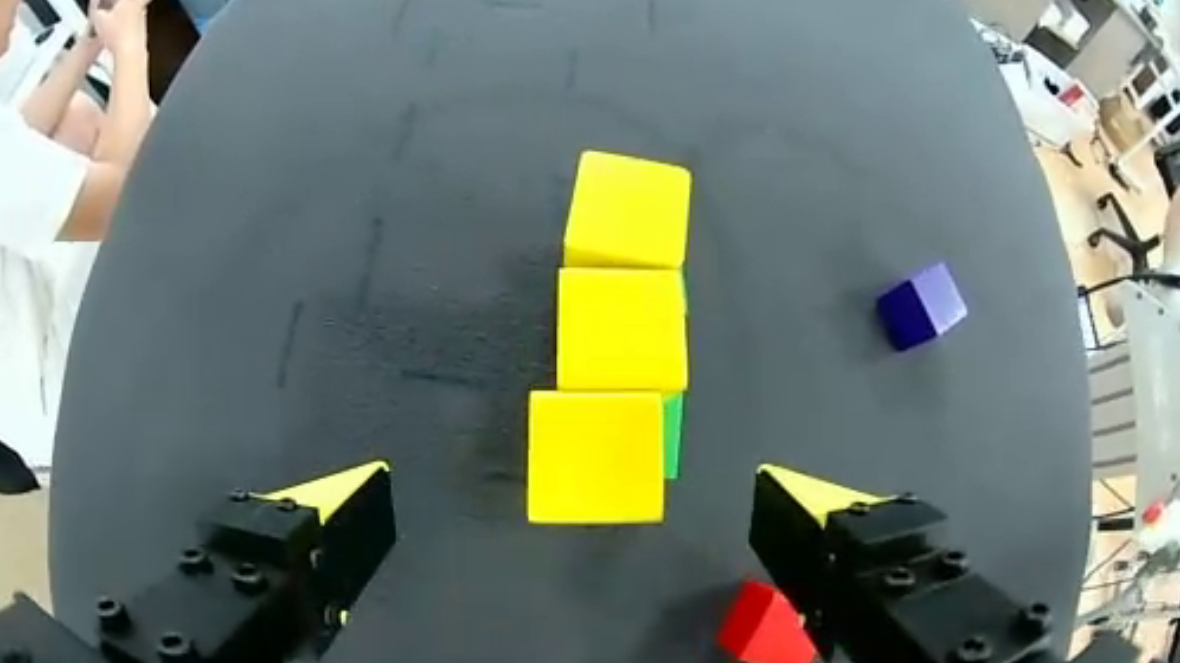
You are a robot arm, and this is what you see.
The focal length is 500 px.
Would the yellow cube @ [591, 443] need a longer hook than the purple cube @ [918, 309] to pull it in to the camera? no
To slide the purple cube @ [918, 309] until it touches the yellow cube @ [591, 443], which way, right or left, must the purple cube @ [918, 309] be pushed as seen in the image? left
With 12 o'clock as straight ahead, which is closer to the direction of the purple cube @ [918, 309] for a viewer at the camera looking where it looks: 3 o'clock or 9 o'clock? 3 o'clock
